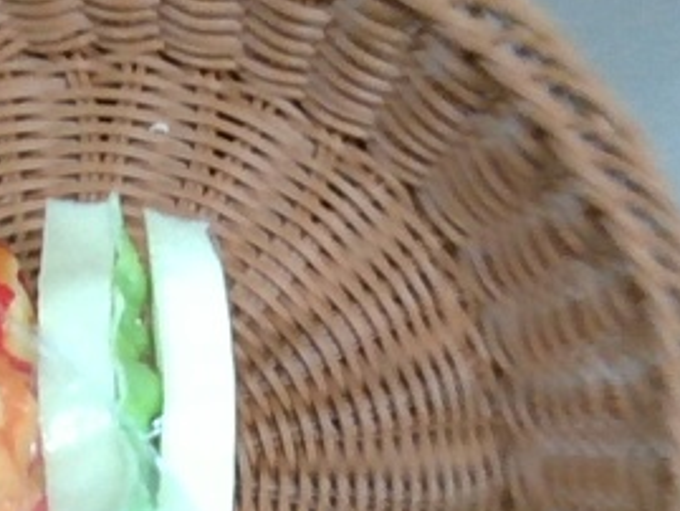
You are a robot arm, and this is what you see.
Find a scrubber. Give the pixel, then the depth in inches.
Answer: I'd need a view that shows the scrubber, and this one doesn't.
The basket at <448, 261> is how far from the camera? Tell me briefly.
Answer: Estimated at 10.4 inches.
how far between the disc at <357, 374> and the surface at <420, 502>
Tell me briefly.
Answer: I can't spot any disc.
